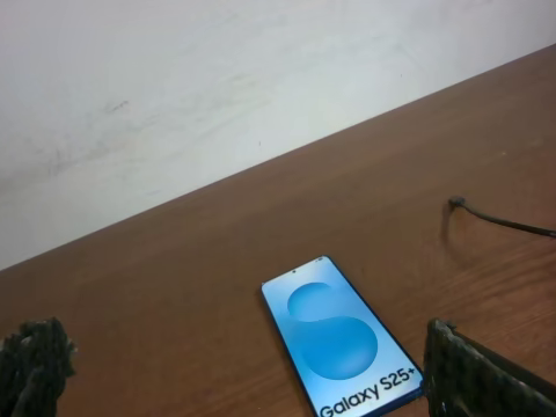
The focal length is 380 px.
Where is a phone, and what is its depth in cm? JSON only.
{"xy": [359, 372], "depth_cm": 25.7}
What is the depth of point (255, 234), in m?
0.463
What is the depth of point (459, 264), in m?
0.319
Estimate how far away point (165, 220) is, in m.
0.575
